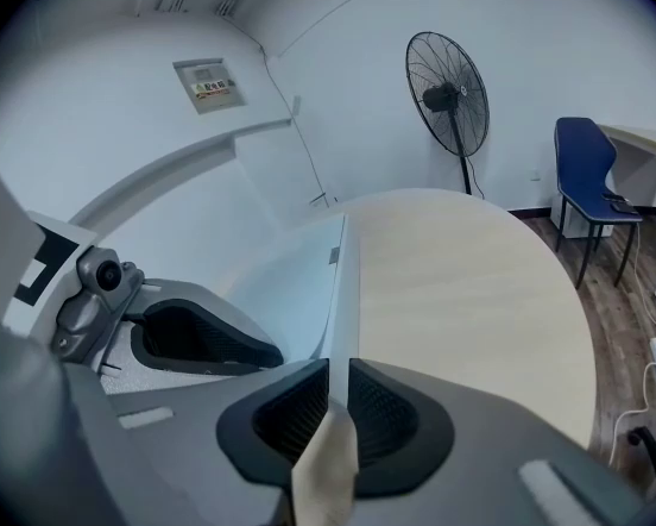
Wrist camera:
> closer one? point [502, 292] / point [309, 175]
point [502, 292]
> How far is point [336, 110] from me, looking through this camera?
131.8 cm
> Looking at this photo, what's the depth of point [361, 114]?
125.4 cm
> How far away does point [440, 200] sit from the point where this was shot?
34.0 cm
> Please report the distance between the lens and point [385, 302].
21.7 cm
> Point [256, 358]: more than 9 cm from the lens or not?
yes
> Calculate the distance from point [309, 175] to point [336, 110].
64.6 cm
